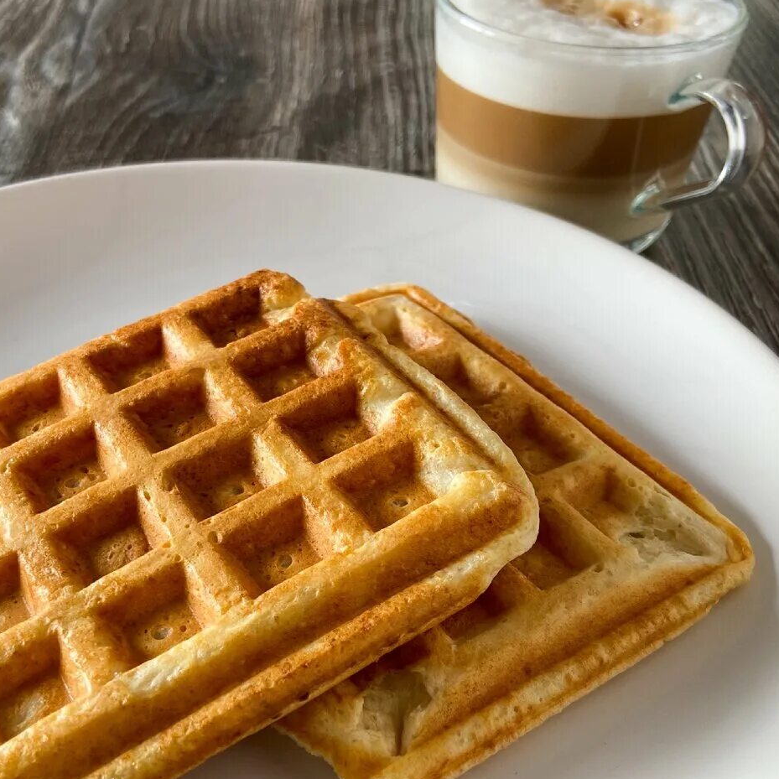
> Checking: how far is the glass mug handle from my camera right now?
430 mm
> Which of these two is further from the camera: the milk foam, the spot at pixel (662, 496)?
the milk foam
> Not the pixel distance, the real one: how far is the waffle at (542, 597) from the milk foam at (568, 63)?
169 mm
